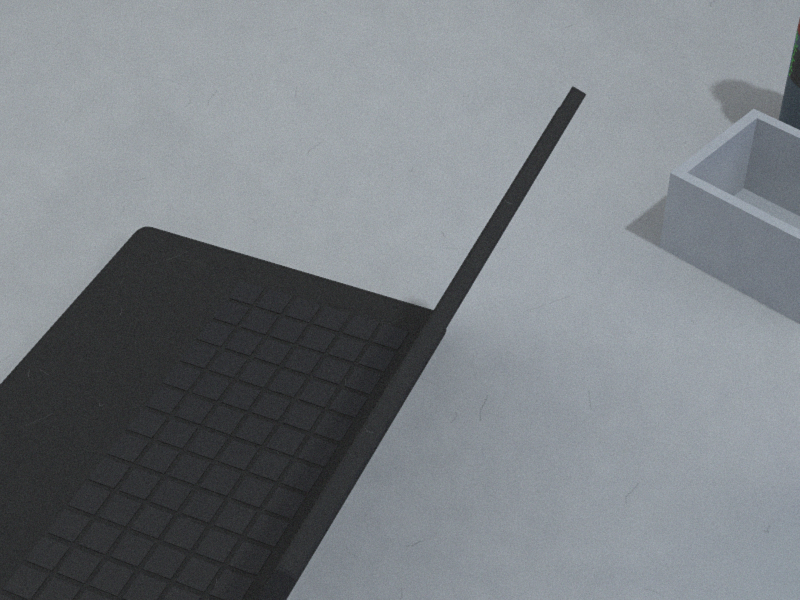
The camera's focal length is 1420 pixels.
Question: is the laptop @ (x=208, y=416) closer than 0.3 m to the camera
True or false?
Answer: False.

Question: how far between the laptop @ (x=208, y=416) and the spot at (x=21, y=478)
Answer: Approx. 0.104 m.

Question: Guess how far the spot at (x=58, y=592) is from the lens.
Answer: Approx. 0.696 m.

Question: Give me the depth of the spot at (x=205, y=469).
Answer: Approx. 0.752 m.

